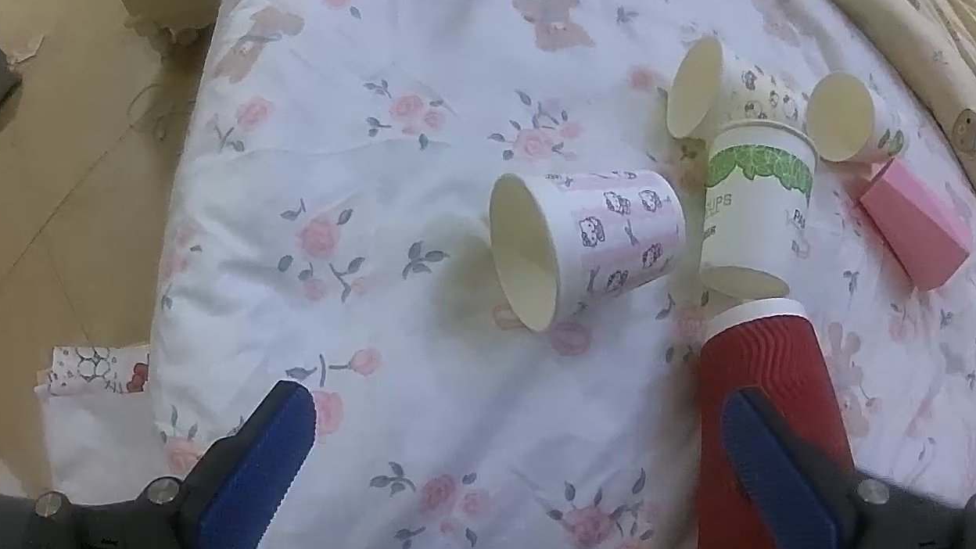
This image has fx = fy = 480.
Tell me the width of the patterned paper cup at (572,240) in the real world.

Roughly 5.3 cm.

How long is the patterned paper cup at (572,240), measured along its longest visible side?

Roughly 8.7 cm.

